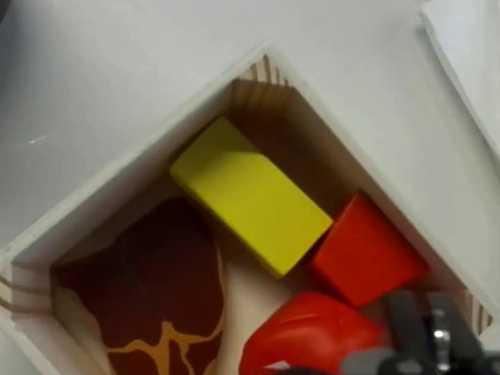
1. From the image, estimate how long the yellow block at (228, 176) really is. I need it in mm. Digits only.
60
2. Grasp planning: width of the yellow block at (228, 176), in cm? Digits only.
2.9
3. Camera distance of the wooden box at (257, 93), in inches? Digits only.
9.7
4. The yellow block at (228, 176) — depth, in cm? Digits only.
26.3
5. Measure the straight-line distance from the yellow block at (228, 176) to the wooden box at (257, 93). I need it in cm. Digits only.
3.4
